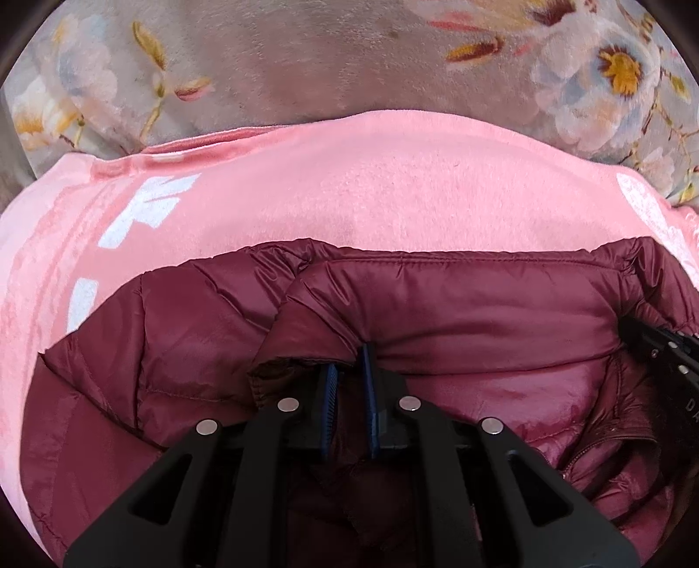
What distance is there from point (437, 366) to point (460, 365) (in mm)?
10

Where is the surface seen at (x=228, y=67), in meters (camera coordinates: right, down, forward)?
(-0.134, -0.239, 0.203)

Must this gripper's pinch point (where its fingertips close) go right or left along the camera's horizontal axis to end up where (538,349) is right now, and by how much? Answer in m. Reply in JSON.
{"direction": "right", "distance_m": 0.086}

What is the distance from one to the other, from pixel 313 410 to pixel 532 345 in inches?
3.80

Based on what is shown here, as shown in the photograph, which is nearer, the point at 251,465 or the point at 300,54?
the point at 251,465

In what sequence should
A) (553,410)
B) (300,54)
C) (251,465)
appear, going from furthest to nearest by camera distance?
(300,54)
(553,410)
(251,465)

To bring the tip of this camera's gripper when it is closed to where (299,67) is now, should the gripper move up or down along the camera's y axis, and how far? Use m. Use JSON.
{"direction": "up", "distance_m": 0.254}

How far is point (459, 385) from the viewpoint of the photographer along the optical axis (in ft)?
0.310

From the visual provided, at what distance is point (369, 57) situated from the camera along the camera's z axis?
19.1 centimetres

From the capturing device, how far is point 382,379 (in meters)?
0.083

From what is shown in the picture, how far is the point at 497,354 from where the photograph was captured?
9.8 cm

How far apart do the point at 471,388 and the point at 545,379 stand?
4.1cm

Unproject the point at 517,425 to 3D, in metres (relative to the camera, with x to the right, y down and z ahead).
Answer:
(0.065, 0.055, 0.079)

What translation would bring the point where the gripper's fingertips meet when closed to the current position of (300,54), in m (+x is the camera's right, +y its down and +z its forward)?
(-0.050, -0.270, 0.068)

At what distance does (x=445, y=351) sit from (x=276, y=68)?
29.7 cm

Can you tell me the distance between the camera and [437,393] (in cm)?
9.2

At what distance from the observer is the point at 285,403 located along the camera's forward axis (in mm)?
68

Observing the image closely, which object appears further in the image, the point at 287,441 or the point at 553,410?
the point at 553,410

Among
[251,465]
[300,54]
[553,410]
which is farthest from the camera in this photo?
[300,54]

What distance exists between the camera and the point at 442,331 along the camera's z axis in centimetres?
9.8

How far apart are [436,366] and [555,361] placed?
0.064m

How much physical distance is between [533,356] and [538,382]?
0.012 metres

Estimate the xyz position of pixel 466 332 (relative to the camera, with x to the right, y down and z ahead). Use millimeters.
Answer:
(47, 19, 99)

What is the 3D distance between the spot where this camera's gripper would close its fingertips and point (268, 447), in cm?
8.0

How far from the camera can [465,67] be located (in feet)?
0.578

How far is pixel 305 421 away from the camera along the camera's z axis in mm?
65

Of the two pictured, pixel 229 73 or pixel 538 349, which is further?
pixel 229 73
